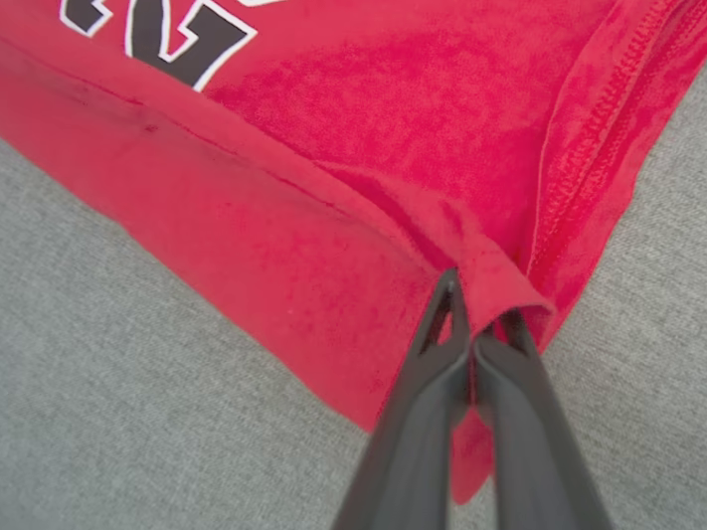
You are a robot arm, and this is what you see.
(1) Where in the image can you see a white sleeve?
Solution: not in this picture
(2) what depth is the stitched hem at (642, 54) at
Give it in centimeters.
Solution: 13.6 centimeters
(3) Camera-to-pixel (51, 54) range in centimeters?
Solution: 18.3 centimeters
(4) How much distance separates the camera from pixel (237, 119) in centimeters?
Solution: 16.3 centimeters
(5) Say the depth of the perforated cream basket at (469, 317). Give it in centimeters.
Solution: not in view
